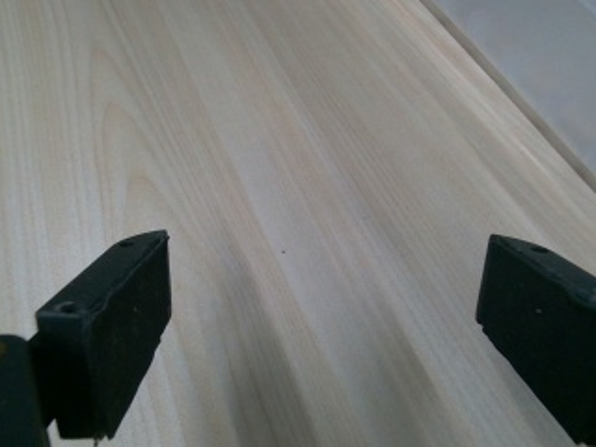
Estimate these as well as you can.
Query: please estimate depth for the point at (x=131, y=114)
(1) 10.7 centimetres
(2) 17.5 centimetres
(3) 28.6 centimetres
(4) 46.8 centimetres
Result: 2
Query: Compute the depth of the point at (x=185, y=30) in camera coordinates.
(1) 20.0 centimetres
(2) 42.3 centimetres
Result: 1
Query: Give the depth of the tub at pixel (x=582, y=95) relative to the camera.
(1) 22.4 centimetres
(2) 14.2 centimetres
(3) 8.9 centimetres
Result: 2
Query: How far is the point at (x=408, y=73) from the point at (x=131, y=114)?
(1) 12.5 centimetres
(2) 4.2 centimetres
(3) 7.2 centimetres
(4) 2.4 centimetres
Result: 1
Query: Depth-wise, the point at (x=535, y=272) or the point at (x=393, y=174): which comes first?
(1) the point at (x=535, y=272)
(2) the point at (x=393, y=174)
Result: 1
Query: How far is the point at (x=408, y=73) from where the picture was taken?
(1) 18.4 centimetres
(2) 12.2 centimetres
Result: 1
